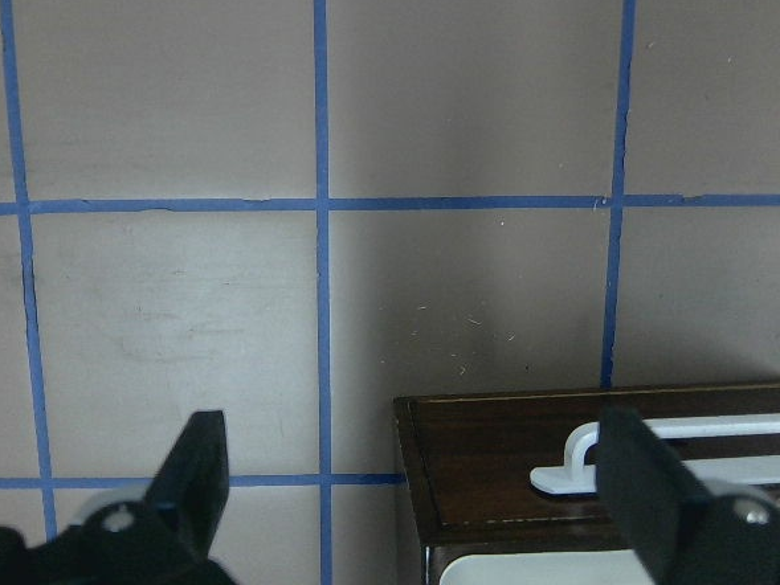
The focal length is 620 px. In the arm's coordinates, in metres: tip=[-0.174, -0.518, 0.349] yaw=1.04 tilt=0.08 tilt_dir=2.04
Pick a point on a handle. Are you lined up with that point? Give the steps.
Handle: at (572, 478)
Going straight down, the gripper lands at: (374, 252)
Offset right in the image: about 0.107 m
Offset up in the image: about -0.113 m
Image right, in the arm's axes = (cos(yaw), sin(yaw)) = (cos(1.04), sin(1.04)) = (0.506, 0.862)
Image up, in the arm's axes = (-sin(yaw), cos(yaw)) = (-0.862, 0.506)
Move = offset right * image right + offset up * image up = 0.107 * (0.506, 0.862) + (-0.113) * (-0.862, 0.506) = (0.152, 0.035) m
New position = tip + move = (-0.174, -0.518) + (0.152, 0.035) = (-0.022, -0.483) m
Length of the move = sqrt(0.152^2 + 0.035^2) = 0.156 m
Lined up (within 0.02 m)? 0.156 >= 0.02, so no
